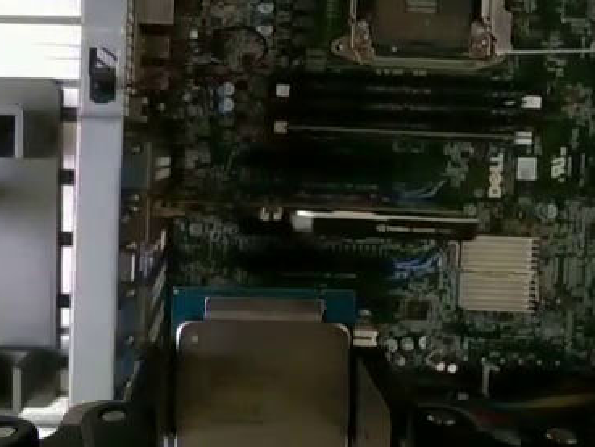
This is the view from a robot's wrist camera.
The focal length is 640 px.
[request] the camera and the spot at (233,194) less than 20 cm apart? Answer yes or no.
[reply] No.
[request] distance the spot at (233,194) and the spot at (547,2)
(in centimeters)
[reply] Roughly 21.8 cm.
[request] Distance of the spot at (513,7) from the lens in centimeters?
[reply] Roughly 38.6 cm.
